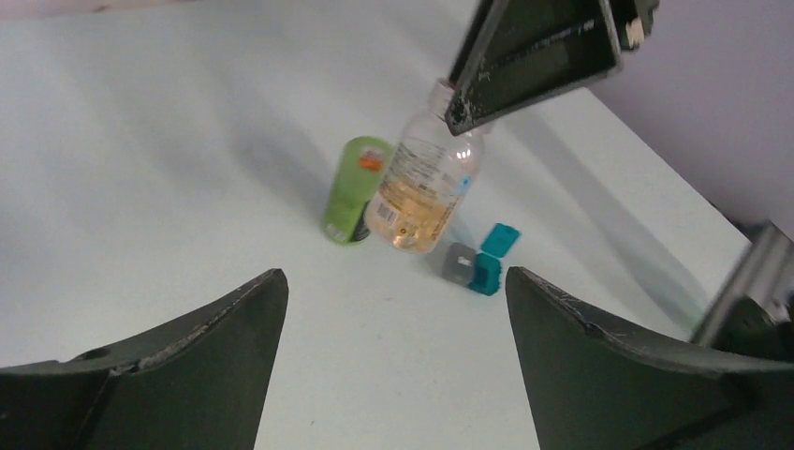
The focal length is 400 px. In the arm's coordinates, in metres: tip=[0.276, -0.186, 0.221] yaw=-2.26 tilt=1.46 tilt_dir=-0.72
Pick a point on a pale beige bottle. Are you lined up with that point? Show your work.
Pale beige bottle: at (433, 168)
Going straight down, the gripper lands at: (321, 392)
Error right in the image ≈ 0.028 m
Error up in the image ≈ 0.080 m
Image right, in the arm's axes = (cos(yaw), sin(yaw)) = (cos(-2.26), sin(-2.26)) = (-0.636, -0.772)
Image up, in the arm's axes = (-sin(yaw), cos(yaw)) = (0.772, -0.636)
Move = error right × image right + error up × image up = 0.028 × (-0.636, -0.772) + 0.080 × (0.772, -0.636) = (0.044, -0.072) m
New position = tip + move = (0.276, -0.186) + (0.044, -0.072) = (0.320, -0.258) m
Distance to move = √(0.044² + (-0.072)²) = 0.084 m
Lined up (within 0.02 m)? 0.084 ≥ 0.02, so no
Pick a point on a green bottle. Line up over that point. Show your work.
Green bottle: at (368, 150)
Going straight down, the gripper lands at: (321, 392)
Error right in the image ≈ 0.007 m
Error up in the image ≈ 0.166 m
Image right, in the arm's axes = (cos(yaw), sin(yaw)) = (cos(-2.26), sin(-2.26)) = (-0.636, -0.772)
Image up, in the arm's axes = (-sin(yaw), cos(yaw)) = (0.772, -0.636)
Move = error right × image right + error up × image up = 0.007 × (-0.636, -0.772) + 0.166 × (0.772, -0.636) = (0.124, -0.111) m
New position = tip + move = (0.276, -0.186) + (0.124, -0.111) = (0.400, -0.297) m
Distance to move = √(0.124² + (-0.111)²) = 0.166 m
Lined up before moving (within 0.02 m)? 0.166 ≥ 0.02, so no
